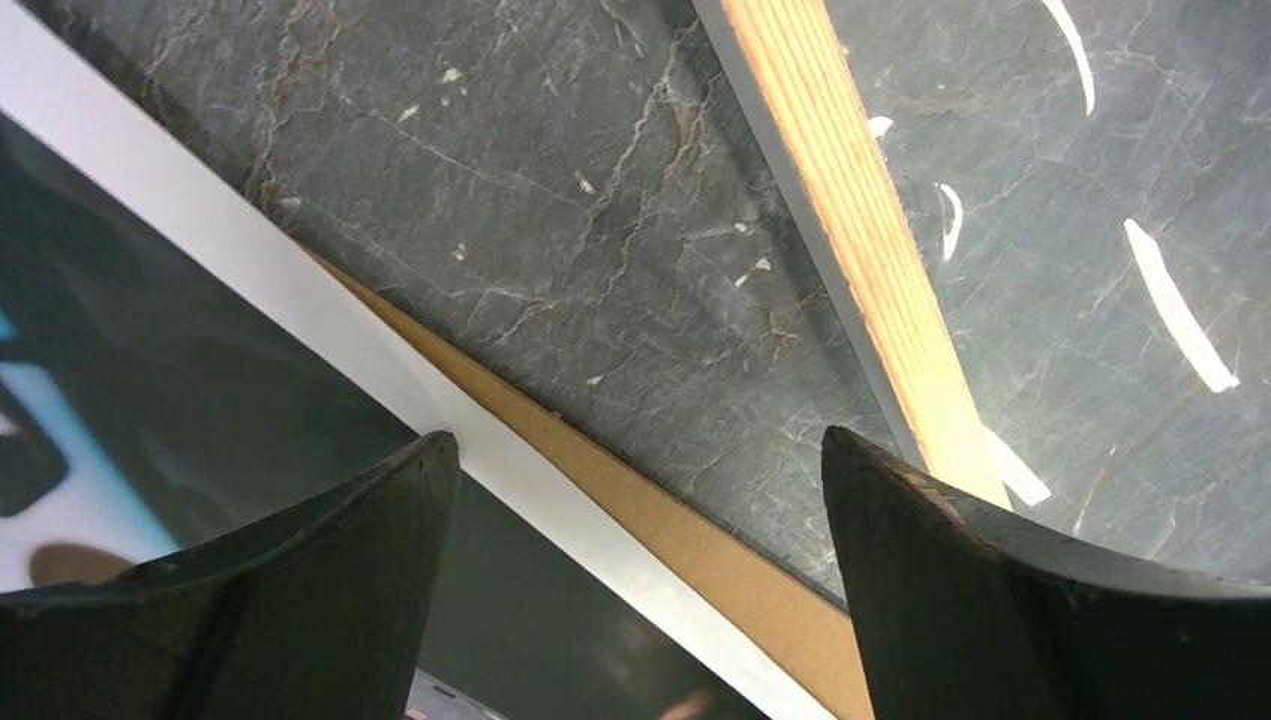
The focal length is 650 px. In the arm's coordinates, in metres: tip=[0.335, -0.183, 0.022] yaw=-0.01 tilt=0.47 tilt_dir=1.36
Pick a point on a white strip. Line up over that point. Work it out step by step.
White strip: pixel (1166, 299)
Spot straight below the gripper: (632, 418)
Gap right in the image ≈ 0.139 m
Gap up in the image ≈ 0.024 m
Image right, in the arm's axes = (cos(yaw), sin(yaw)) = (cos(-0.01), sin(-0.01)) = (1.000, -0.010)
Image up, in the arm's axes = (-sin(yaw), cos(yaw)) = (0.010, 1.000)
Move = gap right * image right + gap up * image up = 0.139 * (1.000, -0.010) + 0.024 * (0.010, 1.000) = (0.139, 0.023) m
New position = tip + move = (0.335, -0.183) + (0.139, 0.023) = (0.474, -0.160) m
Distance to move = sqrt(0.139^2 + 0.023^2) = 0.141 m
Lined up to begin with (within 0.02 m)? 0.141 >= 0.02, so no
